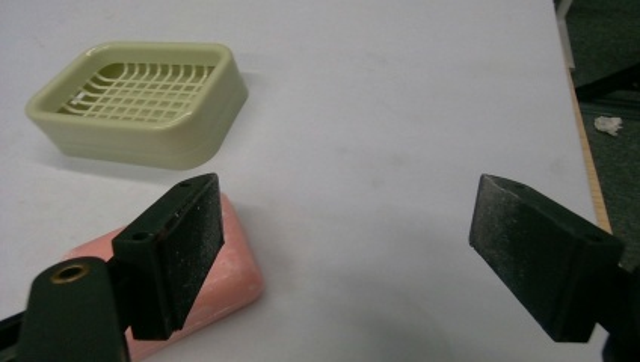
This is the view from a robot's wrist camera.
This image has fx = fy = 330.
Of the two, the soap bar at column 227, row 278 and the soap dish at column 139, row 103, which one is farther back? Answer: the soap dish
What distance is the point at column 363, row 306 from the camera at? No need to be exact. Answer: 14 cm
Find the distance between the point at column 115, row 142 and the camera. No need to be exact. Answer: 19 cm
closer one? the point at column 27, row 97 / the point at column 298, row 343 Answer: the point at column 298, row 343
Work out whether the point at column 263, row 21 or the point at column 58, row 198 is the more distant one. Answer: the point at column 263, row 21
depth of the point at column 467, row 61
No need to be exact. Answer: 23 cm
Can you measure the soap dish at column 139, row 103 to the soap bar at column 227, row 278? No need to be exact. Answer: 16 cm
